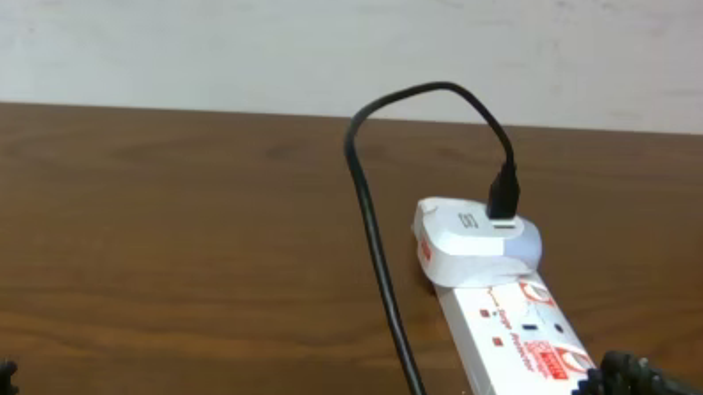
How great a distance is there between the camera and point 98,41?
1.823ft

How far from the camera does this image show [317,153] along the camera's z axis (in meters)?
0.541

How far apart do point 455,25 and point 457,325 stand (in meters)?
0.361

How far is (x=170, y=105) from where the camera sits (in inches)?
23.63

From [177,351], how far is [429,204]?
0.182 meters

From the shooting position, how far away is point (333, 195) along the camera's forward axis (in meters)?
0.475

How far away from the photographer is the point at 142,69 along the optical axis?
0.577 metres

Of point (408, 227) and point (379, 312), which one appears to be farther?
point (408, 227)

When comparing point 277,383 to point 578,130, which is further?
point 578,130

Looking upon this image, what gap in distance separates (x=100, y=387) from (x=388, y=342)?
0.528ft

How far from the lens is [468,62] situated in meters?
0.621

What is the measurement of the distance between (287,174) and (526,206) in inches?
7.97

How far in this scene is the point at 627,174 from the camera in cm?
56.8

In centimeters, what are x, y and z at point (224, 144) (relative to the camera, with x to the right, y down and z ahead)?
(-12.2, -5.1, 54.0)

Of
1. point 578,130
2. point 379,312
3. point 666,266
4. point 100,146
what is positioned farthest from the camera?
point 578,130

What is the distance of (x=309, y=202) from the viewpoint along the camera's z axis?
463 millimetres

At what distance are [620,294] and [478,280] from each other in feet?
0.404

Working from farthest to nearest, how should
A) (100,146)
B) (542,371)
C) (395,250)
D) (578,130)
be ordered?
(578,130) → (100,146) → (395,250) → (542,371)

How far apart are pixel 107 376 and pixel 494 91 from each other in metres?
0.496

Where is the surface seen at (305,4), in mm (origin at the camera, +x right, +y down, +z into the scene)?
(-47, -191, 567)

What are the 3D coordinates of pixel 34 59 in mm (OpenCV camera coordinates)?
(-324, -142, 555)

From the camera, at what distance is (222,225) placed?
16.61 inches

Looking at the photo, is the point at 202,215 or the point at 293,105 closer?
the point at 202,215
